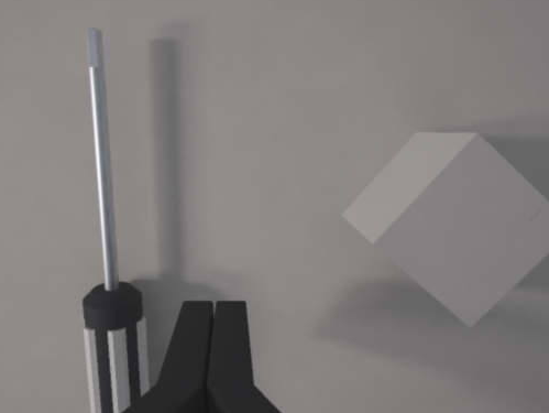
Q: Depth of point (406,284) from the viewer? In centimeters, please. No need to be exact. Return JSON.
A: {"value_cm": 14}
Q: What's the depth of point (324,44) in this frame? In centimeters, please. No need to be exact. Return JSON.
A: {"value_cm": 12}
Q: Is the screwdriver near (112,299) in excess of 6.4 cm from the lens? Return JSON.
A: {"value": true}
